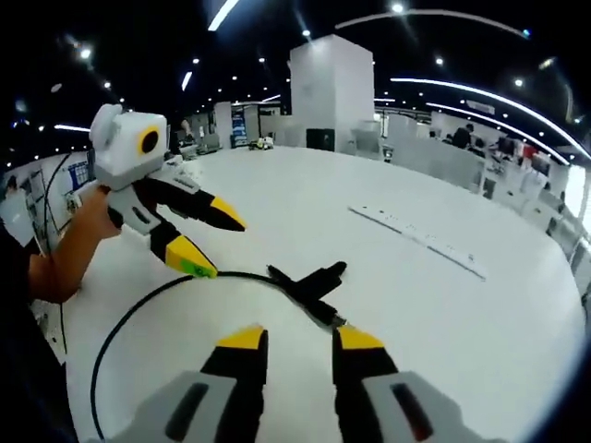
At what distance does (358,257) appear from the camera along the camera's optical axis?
258 mm

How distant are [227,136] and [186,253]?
6.849 metres

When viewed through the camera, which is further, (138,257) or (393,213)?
(393,213)

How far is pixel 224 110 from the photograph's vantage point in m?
5.211

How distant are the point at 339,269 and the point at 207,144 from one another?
6280 mm

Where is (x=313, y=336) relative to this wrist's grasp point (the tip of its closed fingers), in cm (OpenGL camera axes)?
(0.3, -4.0, -3.5)

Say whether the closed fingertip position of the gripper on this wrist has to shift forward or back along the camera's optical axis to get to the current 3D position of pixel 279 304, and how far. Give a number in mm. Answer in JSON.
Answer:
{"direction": "forward", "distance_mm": 70}

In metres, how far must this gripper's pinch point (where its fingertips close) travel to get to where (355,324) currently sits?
0.071

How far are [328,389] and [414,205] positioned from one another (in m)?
0.440

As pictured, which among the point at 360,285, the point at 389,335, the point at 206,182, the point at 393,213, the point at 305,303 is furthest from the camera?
the point at 206,182

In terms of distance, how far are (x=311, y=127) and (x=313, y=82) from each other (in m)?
0.790

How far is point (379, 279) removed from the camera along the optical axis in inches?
8.70

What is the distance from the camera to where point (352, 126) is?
8.618 feet

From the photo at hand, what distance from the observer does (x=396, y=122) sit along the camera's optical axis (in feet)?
6.071

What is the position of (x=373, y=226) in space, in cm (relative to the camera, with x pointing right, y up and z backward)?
(13.5, 1.3, -33.1)

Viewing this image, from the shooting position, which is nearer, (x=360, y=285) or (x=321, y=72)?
(x=360, y=285)

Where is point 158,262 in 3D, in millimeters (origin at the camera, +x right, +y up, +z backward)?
(-227, -47, -254)

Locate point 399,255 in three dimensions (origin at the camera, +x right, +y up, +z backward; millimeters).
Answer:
(148, -31, -258)

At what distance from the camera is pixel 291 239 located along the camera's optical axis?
0.997 feet

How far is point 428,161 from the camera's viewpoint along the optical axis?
734 millimetres

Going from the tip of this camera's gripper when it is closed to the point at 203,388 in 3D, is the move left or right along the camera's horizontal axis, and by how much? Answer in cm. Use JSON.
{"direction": "left", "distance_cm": 4.6}

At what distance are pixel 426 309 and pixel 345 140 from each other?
298.0 cm

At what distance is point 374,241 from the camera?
0.291 metres

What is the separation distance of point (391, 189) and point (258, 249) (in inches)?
16.87

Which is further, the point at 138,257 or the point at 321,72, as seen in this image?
the point at 321,72

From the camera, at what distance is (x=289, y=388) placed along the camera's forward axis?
0.391ft

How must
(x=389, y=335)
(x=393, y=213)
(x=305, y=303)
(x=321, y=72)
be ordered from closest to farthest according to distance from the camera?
(x=389, y=335) → (x=305, y=303) → (x=393, y=213) → (x=321, y=72)
